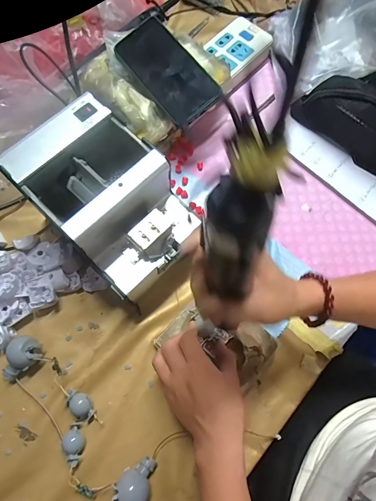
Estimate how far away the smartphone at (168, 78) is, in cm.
43.9
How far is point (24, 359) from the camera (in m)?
0.352
